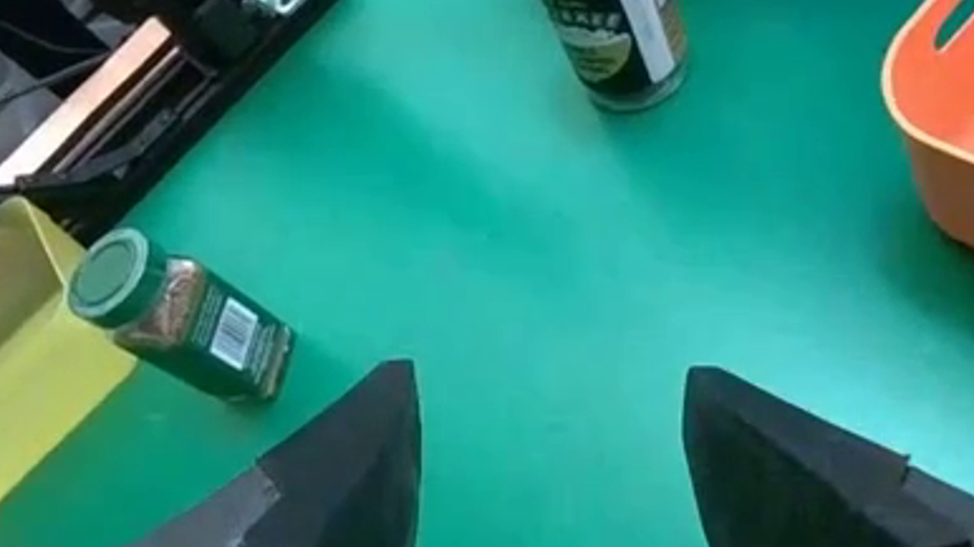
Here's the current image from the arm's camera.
- To keep a napkin apart from the green-topped jar, which side of the photo, left or right, should it be placed on?
= right
- Rotating the image by a half turn, which half holds the green-topped jar, right or left?
= right
